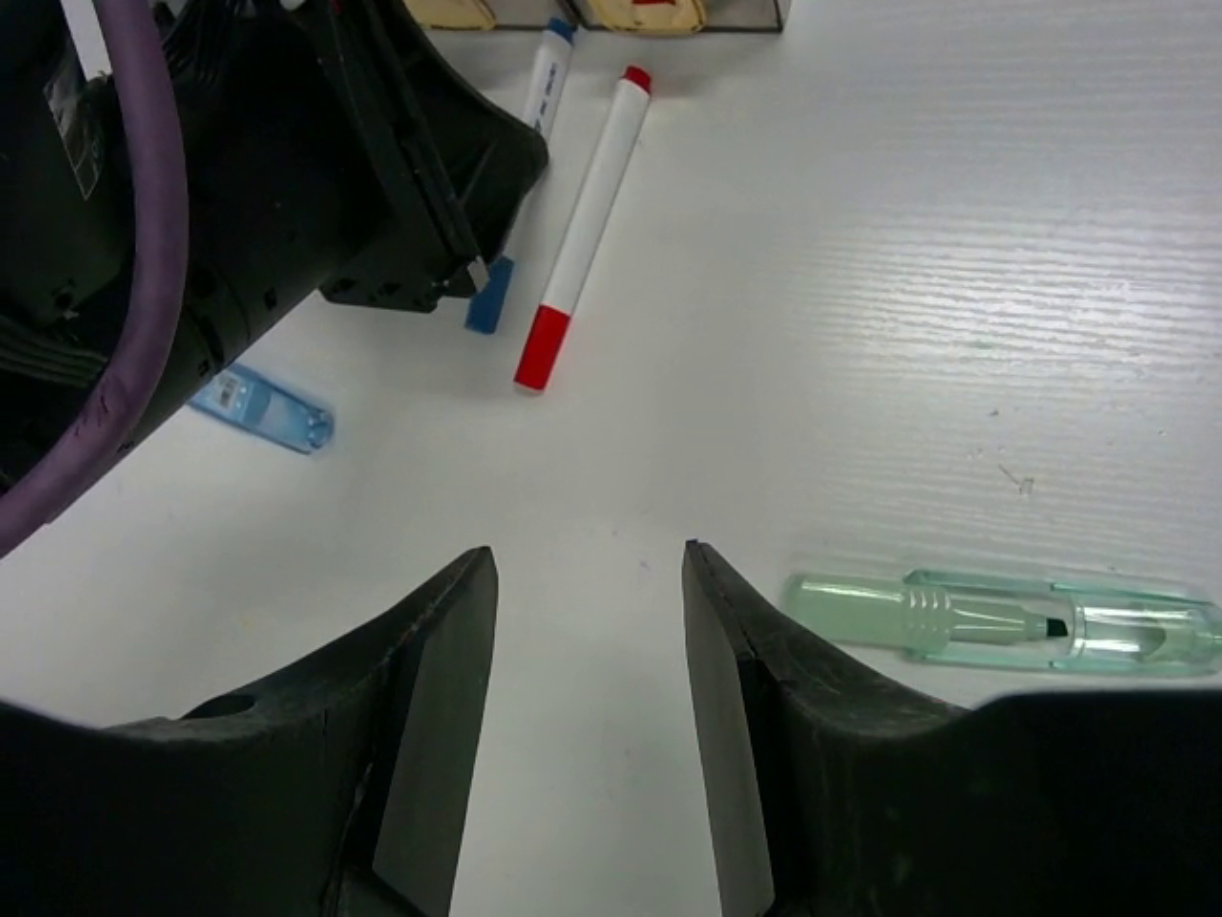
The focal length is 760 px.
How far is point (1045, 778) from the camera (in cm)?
3.2
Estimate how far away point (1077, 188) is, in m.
0.230
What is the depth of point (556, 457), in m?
0.280
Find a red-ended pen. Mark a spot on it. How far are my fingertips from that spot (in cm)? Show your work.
Where the fingertips would meet: at (588, 562), depth ≈ 14.9 cm
Red-ended pen: at (617, 142), depth ≈ 27.9 cm
Forward = object depth - fingertip depth = 27.9 - 14.9 = 13.0 cm
Right of the fingertips ≈ 0.6 cm
Down from the fingertips ≈ -13.9 cm
Straight-line distance = sqrt(forward^2 + right^2 + down^2) = sqrt(13.0^2 + 0.6^2 + (-13.9)^2) = 19.0 cm
